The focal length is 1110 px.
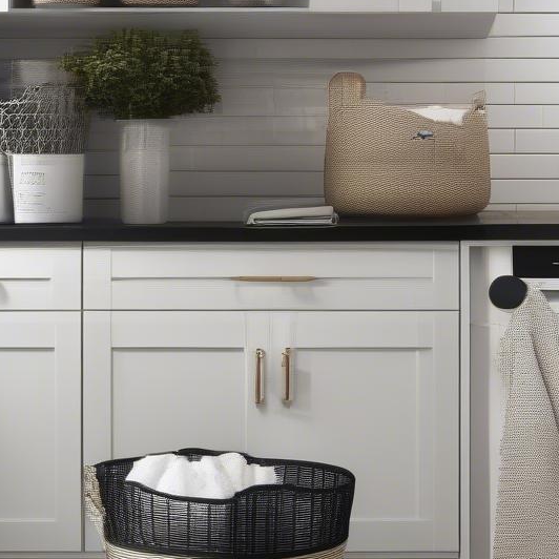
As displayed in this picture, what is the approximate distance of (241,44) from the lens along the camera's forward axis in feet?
10.1

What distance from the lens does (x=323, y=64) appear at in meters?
3.09

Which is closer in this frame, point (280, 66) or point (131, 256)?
point (131, 256)

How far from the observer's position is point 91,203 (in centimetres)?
313

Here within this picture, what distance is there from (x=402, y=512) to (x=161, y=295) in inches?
29.2

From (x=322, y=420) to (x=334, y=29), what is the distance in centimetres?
106

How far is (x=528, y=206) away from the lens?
10.3ft

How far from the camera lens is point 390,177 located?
272 cm

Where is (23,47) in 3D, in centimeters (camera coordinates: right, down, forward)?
(-72, -65, 308)

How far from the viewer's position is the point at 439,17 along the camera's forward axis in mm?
2749

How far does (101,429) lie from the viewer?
8.37 feet

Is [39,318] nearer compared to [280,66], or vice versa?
[39,318]

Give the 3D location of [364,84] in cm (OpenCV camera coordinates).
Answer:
(22, -51, 287)

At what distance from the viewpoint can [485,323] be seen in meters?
2.51

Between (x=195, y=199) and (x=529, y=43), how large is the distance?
104 centimetres

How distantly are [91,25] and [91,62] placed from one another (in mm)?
241

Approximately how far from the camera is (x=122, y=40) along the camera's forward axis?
2.67m

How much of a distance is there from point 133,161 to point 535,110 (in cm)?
117

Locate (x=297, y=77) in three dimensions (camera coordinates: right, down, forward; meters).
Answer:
(0.05, -0.57, 3.10)

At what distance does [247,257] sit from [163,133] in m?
0.44

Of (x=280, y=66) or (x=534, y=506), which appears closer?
(x=534, y=506)
